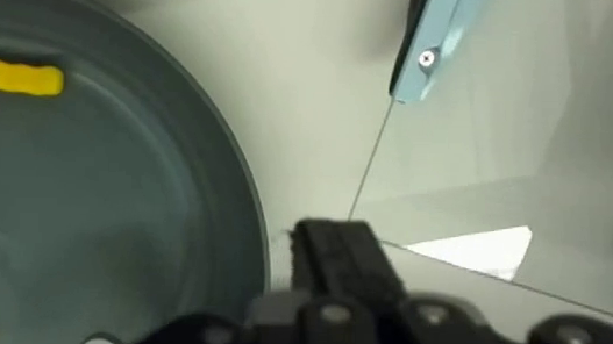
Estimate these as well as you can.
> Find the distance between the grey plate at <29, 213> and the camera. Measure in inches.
14.7 in
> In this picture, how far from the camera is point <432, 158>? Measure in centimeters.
38.9 cm
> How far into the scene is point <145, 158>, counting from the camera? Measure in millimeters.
372 mm
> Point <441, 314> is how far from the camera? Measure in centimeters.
13.2 cm
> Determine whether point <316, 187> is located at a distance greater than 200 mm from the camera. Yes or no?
Yes
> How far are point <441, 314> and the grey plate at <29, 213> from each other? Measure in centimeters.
28.2 cm
